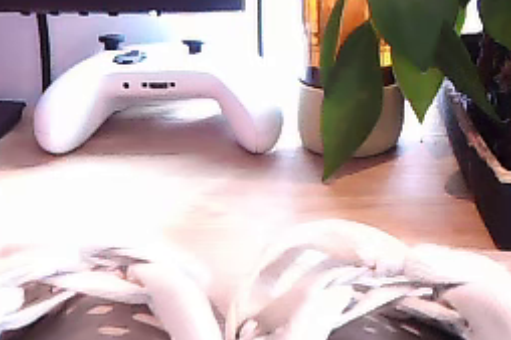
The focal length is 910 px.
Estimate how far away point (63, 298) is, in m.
0.249
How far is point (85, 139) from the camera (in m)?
0.587
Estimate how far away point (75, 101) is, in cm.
56.8
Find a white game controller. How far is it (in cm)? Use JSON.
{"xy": [121, 79], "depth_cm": 57.3}
